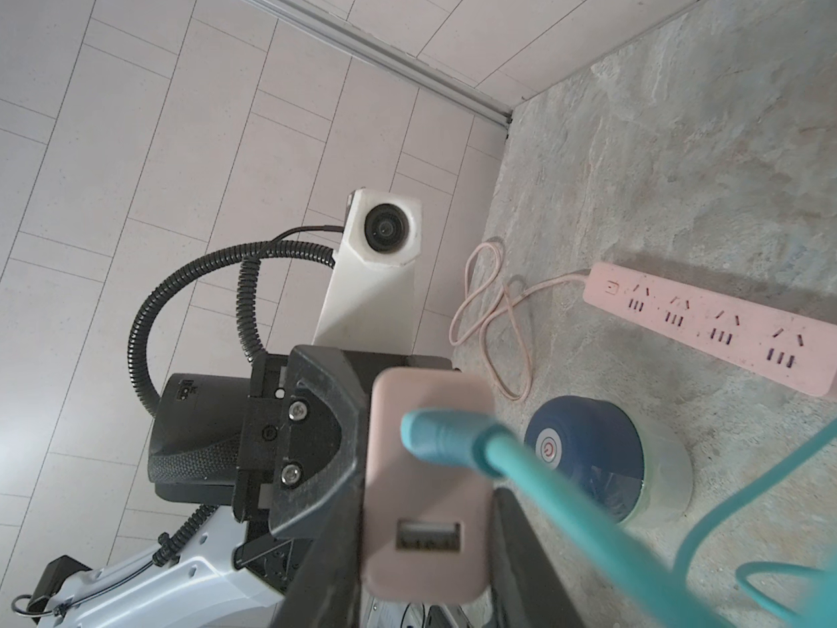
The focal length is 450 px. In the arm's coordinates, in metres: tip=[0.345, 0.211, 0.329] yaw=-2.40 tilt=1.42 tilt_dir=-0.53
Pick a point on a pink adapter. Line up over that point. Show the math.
Pink adapter: pixel (418, 487)
Going straight down, the gripper lands: right of the picture
Gap right in the picture: about 0.011 m (measured parallel to the ground, though from here the point appears left of the landing spot)
Gap up in the picture: about 0.000 m
Picture right, in the arm's axes = (cos(yaw), sin(yaw)) = (cos(-2.40), sin(-2.40)) = (-0.737, -0.675)
Picture up, in the arm's axes = (-sin(yaw), cos(yaw)) = (0.675, -0.737)
Move = gap right * picture right + gap up * picture up = 0.011 * (-0.737, -0.675) + 0.000 * (0.675, -0.737) = (-0.008, -0.007) m
Goal = tip + move = (0.345, 0.211) + (-0.008, -0.007) = (0.337, 0.204) m
Distance to move = sqrt((-0.008)^2 + (-0.007)^2) = 0.011 m
Lined up already (within 0.02 m)? 0.011 < 0.02, so yes
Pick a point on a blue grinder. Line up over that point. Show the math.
Blue grinder: pixel (563, 451)
Going straight down, the gripper lands: right of the picture
Gap right in the picture: about -0.160 m
Gap up in the picture: about 0.108 m
Picture right, in the arm's axes = (cos(yaw), sin(yaw)) = (cos(-2.40), sin(-2.40)) = (-0.737, -0.675)
Picture up, in the arm's axes = (-sin(yaw), cos(yaw)) = (0.675, -0.737)
Move = gap right * picture right + gap up * picture up = -0.160 * (-0.737, -0.675) + 0.108 * (0.675, -0.737) = (0.191, 0.028) m
Goal = tip + move = (0.345, 0.211) + (0.191, 0.028) = (0.536, 0.239) m
Distance to move = sqrt(0.191^2 + 0.028^2) = 0.193 m
Lined up already (within 0.02 m)? 0.193 >= 0.02, so no
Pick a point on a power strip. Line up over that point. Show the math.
Power strip: pixel (725, 325)
Going straight down, the gripper lands: right of the picture
Gap right in the picture: about -0.051 m
Gap up in the picture: about 0.173 m
Picture right, in the arm's axes = (cos(yaw), sin(yaw)) = (cos(-2.40), sin(-2.40)) = (-0.737, -0.675)
Picture up, in the arm's axes = (-sin(yaw), cos(yaw)) = (0.675, -0.737)
Move = gap right * picture right + gap up * picture up = -0.051 * (-0.737, -0.675) + 0.173 * (0.675, -0.737) = (0.154, -0.093) m
Goal = tip + move = (0.345, 0.211) + (0.154, -0.093) = (0.499, 0.118) m
Distance to move = sqrt(0.154^2 + (-0.093)^2) = 0.180 m
Lined up already (within 0.02 m)? 0.180 >= 0.02, so no
